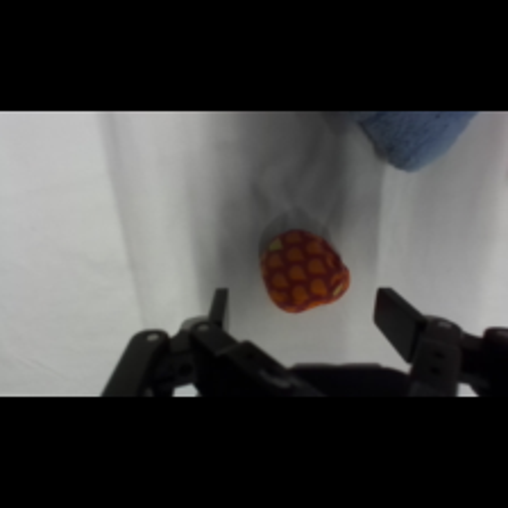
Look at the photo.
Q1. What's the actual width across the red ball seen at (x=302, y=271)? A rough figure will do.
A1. About 57 millimeters

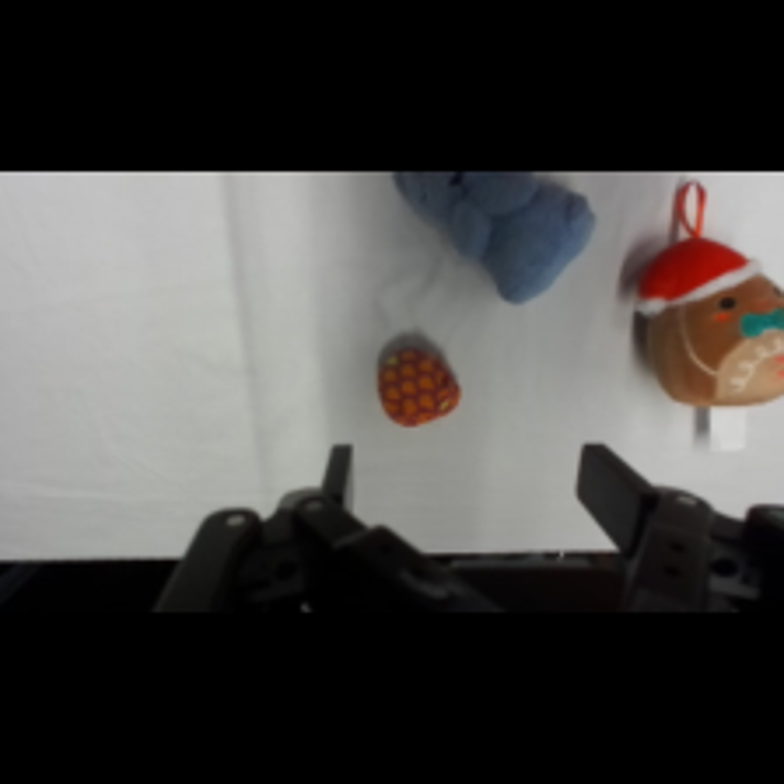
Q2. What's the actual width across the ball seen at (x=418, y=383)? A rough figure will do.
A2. About 63 millimeters

